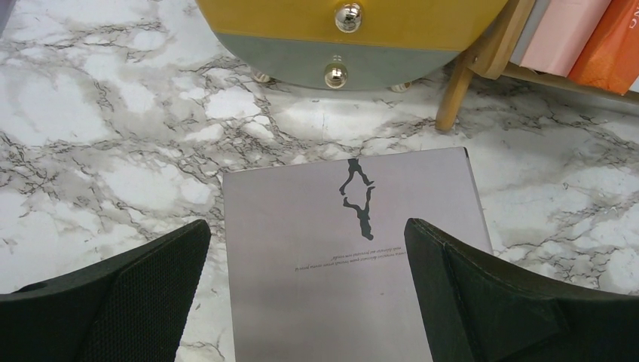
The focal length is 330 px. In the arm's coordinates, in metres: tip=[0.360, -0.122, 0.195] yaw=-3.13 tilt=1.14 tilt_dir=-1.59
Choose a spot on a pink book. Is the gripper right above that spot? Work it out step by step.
Pink book: at (571, 18)
Going straight down, the gripper lands at: (303, 240)
Error right in the picture: about 0.174 m
Error up in the picture: about 0.139 m
Picture right, in the arm's axes = (cos(yaw), sin(yaw)) = (cos(-3.13), sin(-3.13)) = (-1.000, -0.012)
Picture up, in the arm's axes = (-sin(yaw), cos(yaw)) = (0.012, -1.000)
Move = error right * picture right + error up * picture up = 0.174 * (-1.000, -0.012) + 0.139 * (0.012, -1.000) = (-0.172, -0.141) m
Target = tip + move = (0.360, -0.122) + (-0.172, -0.141) = (0.188, -0.263) m
Distance to move = sqrt((-0.172)^2 + (-0.141)^2) = 0.222 m
Lined up (within 0.02 m)? 0.222 >= 0.02, so no
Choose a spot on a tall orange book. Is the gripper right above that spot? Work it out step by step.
Tall orange book: at (606, 65)
Going straight down, the gripper lands at: (303, 240)
Error right in the picture: about 0.200 m
Error up in the picture: about 0.110 m
Picture right, in the arm's axes = (cos(yaw), sin(yaw)) = (cos(-3.13), sin(-3.13)) = (-1.000, -0.012)
Picture up, in the arm's axes = (-sin(yaw), cos(yaw)) = (0.012, -1.000)
Move = error right * picture right + error up * picture up = 0.200 * (-1.000, -0.012) + 0.110 * (0.012, -1.000) = (-0.199, -0.112) m
Target = tip + move = (0.360, -0.122) + (-0.199, -0.112) = (0.161, -0.234) m
Distance to move = sqrt((-0.199)^2 + (-0.112)^2) = 0.228 m
Lined up (within 0.02 m)? 0.228 >= 0.02, so no
